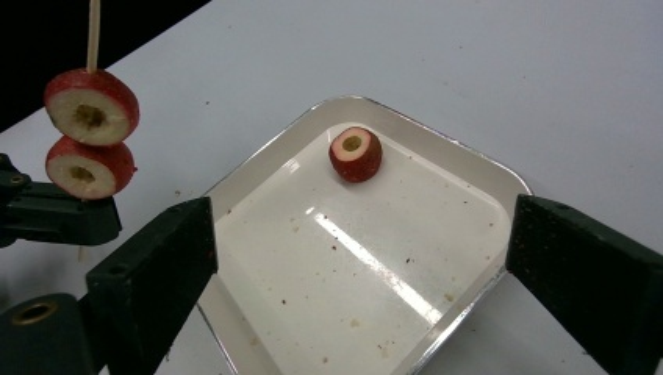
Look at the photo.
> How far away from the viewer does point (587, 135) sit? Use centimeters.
17.8cm.
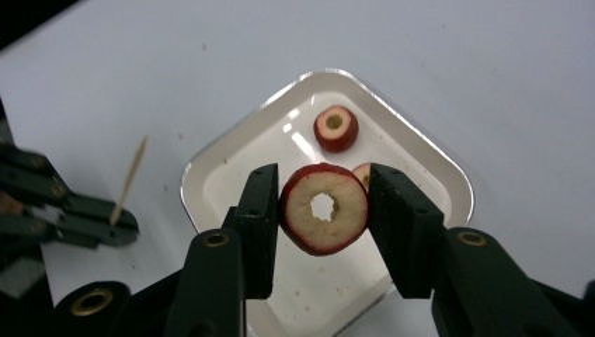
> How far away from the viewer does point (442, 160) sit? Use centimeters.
18.1cm.
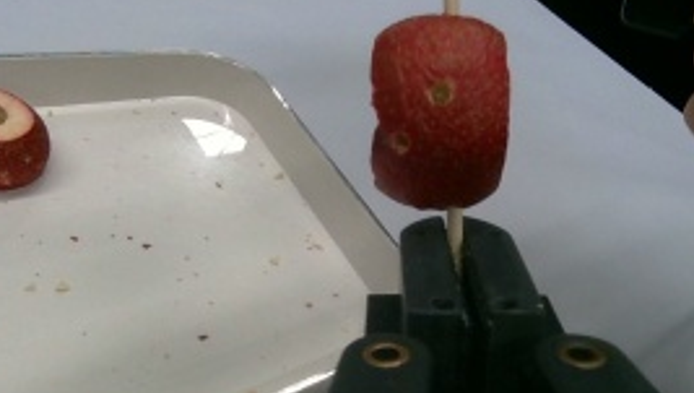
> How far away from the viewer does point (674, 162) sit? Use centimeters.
34.3cm.
